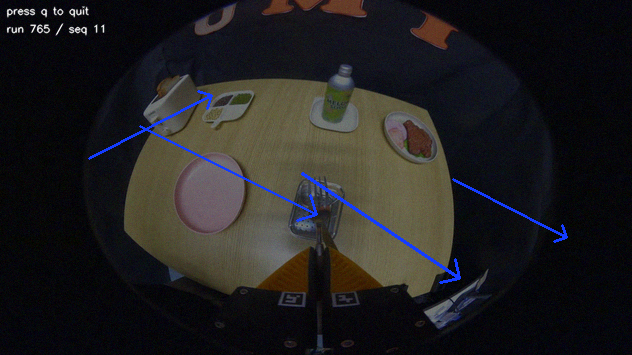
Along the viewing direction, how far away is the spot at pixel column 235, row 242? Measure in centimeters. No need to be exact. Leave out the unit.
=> 29
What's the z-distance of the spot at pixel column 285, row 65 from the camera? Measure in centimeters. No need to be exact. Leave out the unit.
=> 48
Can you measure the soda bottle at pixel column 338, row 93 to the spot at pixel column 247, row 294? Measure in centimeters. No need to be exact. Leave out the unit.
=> 38
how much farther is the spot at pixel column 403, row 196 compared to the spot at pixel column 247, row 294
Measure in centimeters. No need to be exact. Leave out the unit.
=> 30
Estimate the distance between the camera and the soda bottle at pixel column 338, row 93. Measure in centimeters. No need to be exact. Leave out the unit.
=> 29
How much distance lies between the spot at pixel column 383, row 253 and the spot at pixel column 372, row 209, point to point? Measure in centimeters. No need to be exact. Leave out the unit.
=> 12
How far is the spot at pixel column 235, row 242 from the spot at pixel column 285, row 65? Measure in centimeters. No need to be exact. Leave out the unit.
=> 73
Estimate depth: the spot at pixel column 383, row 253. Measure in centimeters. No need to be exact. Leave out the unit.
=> 31
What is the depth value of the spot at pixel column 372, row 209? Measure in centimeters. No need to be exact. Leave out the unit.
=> 34
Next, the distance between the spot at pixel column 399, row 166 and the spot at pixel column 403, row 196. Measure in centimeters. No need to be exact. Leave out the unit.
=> 9
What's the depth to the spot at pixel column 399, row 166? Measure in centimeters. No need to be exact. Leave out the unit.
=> 38
